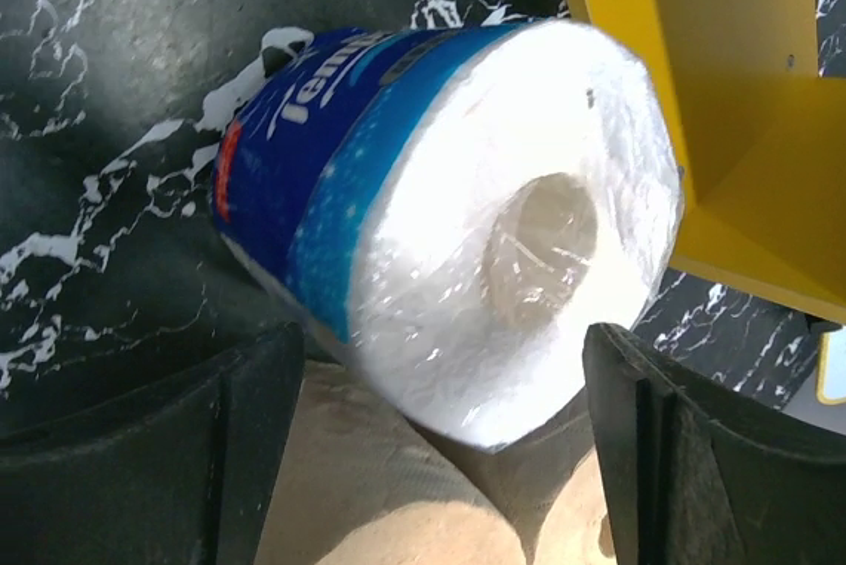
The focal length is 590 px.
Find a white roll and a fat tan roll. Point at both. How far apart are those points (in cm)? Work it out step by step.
White roll: pixel (519, 223), depth ≈ 14.3 cm
Fat tan roll: pixel (377, 528), depth ≈ 14.7 cm
Gap across the image ≈ 8.5 cm
Depth gap = 14.7 - 14.3 = 0.4 cm
Total distance = √(gap across the image² + depth gap²) = √(8.5² + 0.4²) = 8.5 cm
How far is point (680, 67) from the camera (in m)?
0.32
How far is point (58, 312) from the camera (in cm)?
18.3
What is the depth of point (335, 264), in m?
0.12
